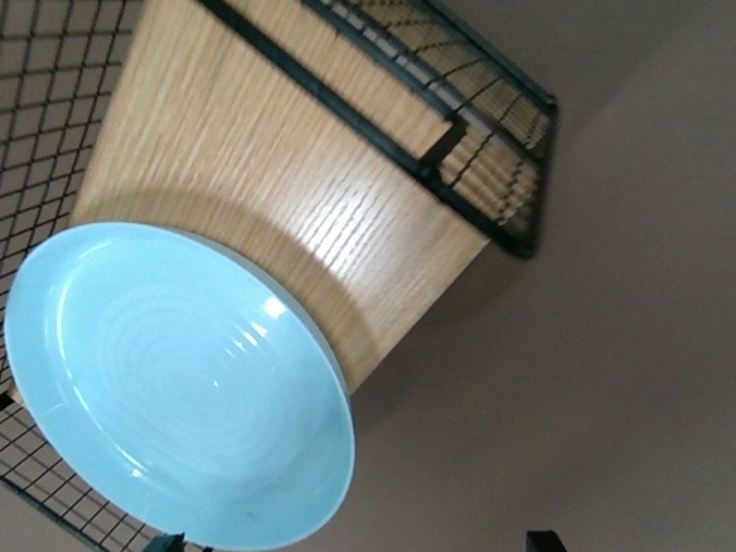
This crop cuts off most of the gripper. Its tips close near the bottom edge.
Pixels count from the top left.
Going 30 centimetres along the direction the fingers point: short of the plate @ (x=171, y=368) still? -> no
I need to center on the plate @ (x=171, y=368). Shift left or right? -> left
